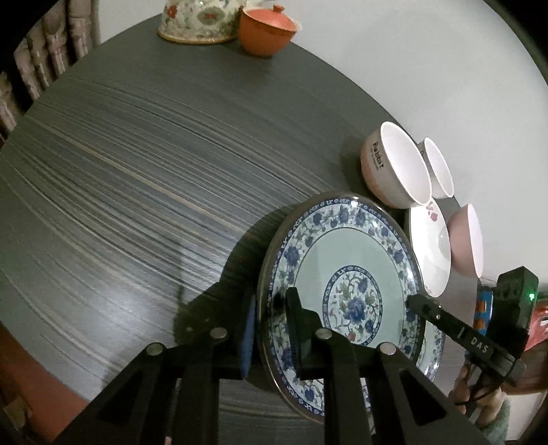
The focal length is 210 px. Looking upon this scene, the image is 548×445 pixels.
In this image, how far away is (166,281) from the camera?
158 mm

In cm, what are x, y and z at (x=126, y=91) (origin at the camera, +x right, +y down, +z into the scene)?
(-17.5, -17.3, 16.3)

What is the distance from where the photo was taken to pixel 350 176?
0.269 m

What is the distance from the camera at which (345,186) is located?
258mm

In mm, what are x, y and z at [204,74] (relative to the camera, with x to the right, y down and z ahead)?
(-89, -213, 208)

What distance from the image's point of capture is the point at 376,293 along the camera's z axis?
18.8cm

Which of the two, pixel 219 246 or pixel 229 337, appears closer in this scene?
pixel 229 337

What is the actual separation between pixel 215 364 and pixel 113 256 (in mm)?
140

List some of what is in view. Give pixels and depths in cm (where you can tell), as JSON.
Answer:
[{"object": "floral teapot", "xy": [195, 20]}, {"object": "blue floral plate", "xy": [346, 274], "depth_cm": 17.7}, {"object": "orange lidded cup", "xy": [267, 30]}, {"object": "dark table", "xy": [136, 170], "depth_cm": 16.1}]

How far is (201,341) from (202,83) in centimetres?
27.7

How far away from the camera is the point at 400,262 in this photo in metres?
0.195

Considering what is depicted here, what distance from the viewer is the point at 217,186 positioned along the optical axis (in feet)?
0.633

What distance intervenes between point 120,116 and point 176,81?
0.083 metres

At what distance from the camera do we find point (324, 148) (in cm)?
26.1

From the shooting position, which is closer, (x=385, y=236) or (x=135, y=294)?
(x=135, y=294)

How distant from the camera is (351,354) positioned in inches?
2.53

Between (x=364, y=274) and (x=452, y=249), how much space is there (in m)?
0.280

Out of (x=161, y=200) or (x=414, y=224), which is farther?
(x=414, y=224)
